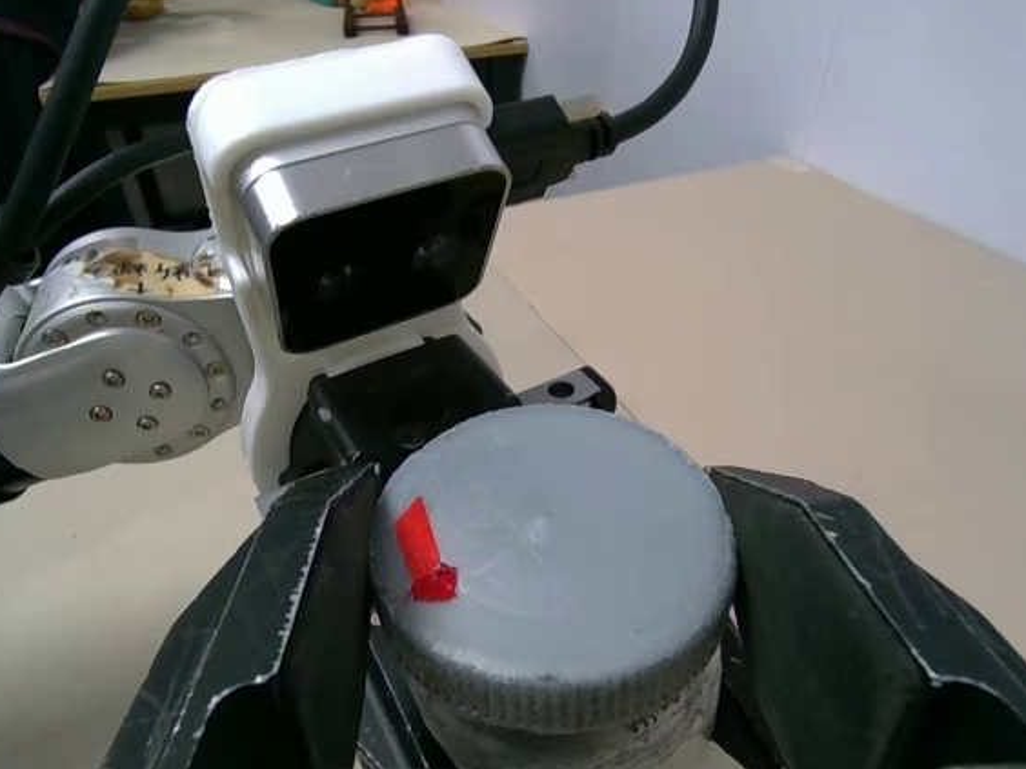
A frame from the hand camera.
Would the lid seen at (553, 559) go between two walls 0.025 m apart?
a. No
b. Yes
a
